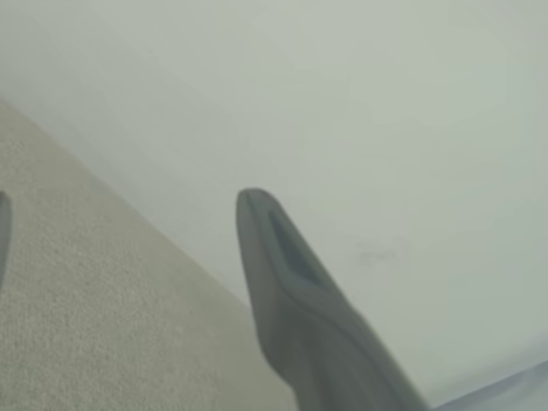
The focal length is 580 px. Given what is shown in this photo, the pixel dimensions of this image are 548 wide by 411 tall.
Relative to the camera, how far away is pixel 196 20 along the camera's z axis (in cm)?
61.5

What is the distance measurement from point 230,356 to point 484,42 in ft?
1.650

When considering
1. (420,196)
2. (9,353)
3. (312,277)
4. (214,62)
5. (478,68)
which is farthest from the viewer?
(420,196)

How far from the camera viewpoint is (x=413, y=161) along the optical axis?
2.769 feet

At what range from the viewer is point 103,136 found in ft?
2.211

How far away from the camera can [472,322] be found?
113.8 centimetres

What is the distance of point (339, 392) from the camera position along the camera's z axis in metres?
0.073

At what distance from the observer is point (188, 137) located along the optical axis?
71.0 centimetres

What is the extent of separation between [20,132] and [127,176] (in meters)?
0.323

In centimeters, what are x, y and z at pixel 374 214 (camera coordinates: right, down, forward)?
(14.0, 1.1, 88.9)

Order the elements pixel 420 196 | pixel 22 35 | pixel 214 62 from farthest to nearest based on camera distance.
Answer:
pixel 420 196, pixel 214 62, pixel 22 35

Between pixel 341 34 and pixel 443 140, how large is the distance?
0.237 m

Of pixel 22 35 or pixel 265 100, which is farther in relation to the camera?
pixel 265 100

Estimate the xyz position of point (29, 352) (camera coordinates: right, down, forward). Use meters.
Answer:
(-0.123, 0.075, 0.274)

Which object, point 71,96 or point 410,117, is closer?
point 71,96

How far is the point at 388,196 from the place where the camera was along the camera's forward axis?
2.867ft

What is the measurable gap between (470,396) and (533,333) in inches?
8.46

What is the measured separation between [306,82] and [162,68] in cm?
17.9

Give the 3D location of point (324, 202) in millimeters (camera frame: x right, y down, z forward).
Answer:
(66, -6, 846)

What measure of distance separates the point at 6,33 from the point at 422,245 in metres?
0.696

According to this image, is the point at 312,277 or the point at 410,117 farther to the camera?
the point at 410,117

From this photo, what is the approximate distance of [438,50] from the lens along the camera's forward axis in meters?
0.735

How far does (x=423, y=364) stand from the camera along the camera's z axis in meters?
1.195
